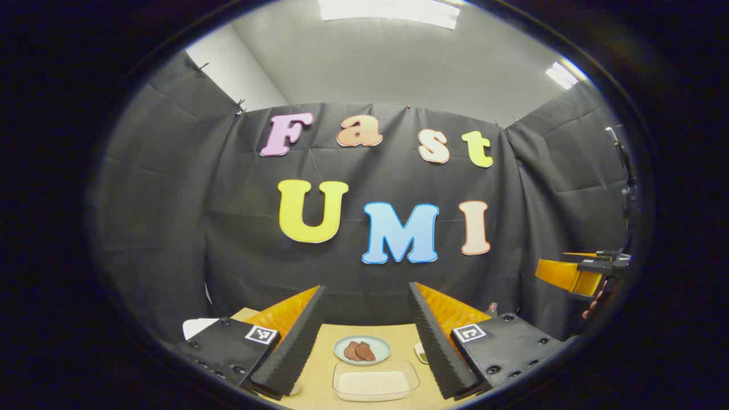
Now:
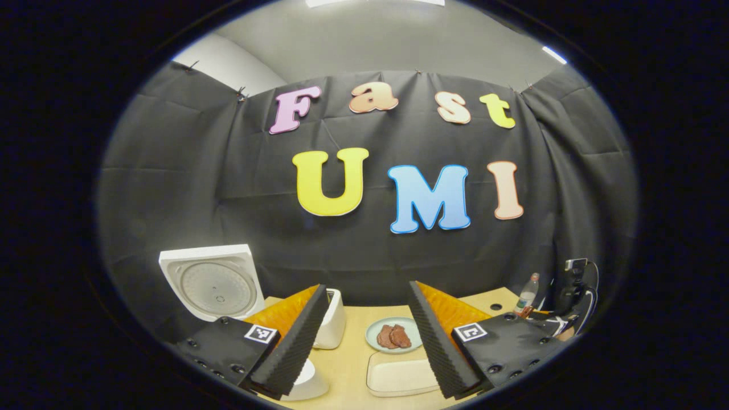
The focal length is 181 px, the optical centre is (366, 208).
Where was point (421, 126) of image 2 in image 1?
[401, 164]
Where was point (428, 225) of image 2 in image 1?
[397, 258]
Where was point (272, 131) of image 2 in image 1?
[262, 153]
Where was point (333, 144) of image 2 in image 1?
[317, 175]
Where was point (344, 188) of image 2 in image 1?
[323, 219]
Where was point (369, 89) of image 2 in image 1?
[358, 122]
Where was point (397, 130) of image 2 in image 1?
[377, 167]
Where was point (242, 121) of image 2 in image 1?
[236, 137]
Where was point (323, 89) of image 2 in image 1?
[315, 116]
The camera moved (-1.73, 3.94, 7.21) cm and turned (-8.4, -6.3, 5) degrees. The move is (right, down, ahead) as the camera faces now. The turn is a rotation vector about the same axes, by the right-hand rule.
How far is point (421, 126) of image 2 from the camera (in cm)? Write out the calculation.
Same point in image 1: (401, 164)
Lens distortion: too large to triangulate
Depth ≈ 73.1 cm
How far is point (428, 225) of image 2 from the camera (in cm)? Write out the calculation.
Same point in image 1: (397, 258)
Lens distortion: too large to triangulate
Depth ≈ 74.7 cm
